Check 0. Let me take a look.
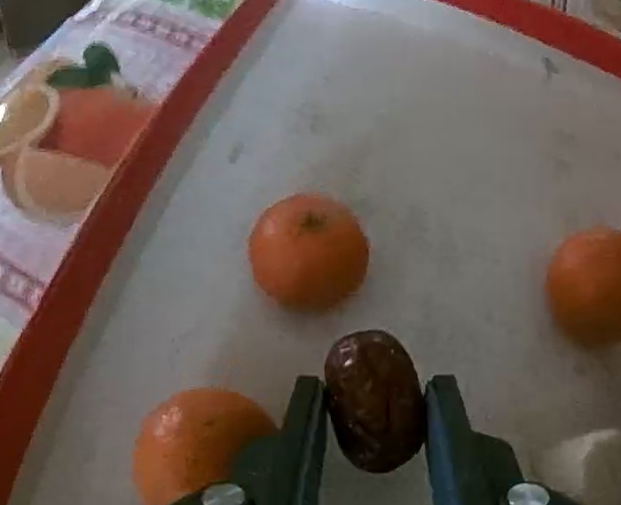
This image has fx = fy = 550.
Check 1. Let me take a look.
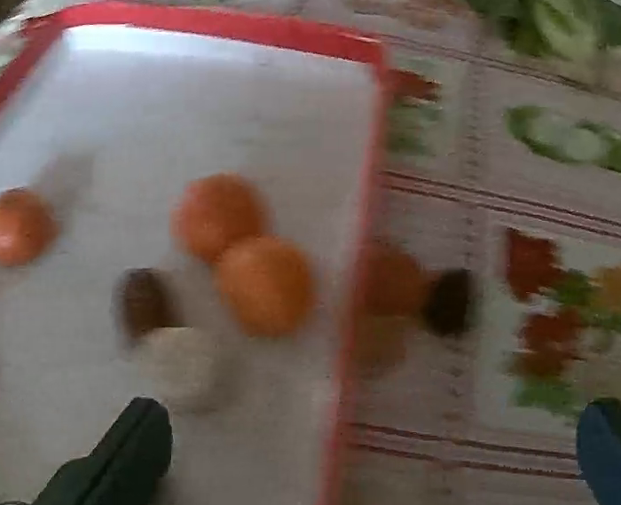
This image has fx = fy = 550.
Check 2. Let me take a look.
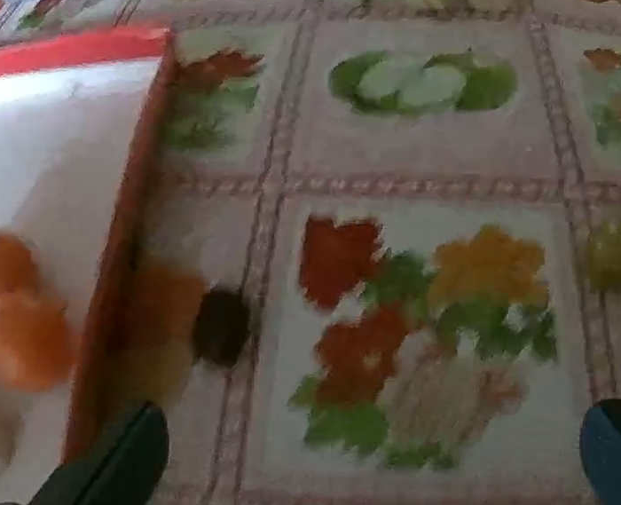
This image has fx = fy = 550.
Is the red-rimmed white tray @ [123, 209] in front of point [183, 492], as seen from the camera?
no

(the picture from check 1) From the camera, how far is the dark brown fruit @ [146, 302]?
18.8 cm

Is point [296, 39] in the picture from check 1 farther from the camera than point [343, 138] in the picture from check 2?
yes

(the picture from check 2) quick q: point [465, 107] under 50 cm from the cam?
yes

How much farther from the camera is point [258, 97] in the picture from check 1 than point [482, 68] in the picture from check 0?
5.5 cm

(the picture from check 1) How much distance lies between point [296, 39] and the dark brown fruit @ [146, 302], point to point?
17.1 cm

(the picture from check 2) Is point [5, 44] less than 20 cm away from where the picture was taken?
no

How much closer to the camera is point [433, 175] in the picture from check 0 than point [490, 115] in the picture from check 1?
9.6 cm

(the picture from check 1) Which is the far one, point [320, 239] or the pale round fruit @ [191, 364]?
point [320, 239]

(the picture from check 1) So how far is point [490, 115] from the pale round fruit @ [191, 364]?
21.3 cm

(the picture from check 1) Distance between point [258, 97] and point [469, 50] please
14.4 cm

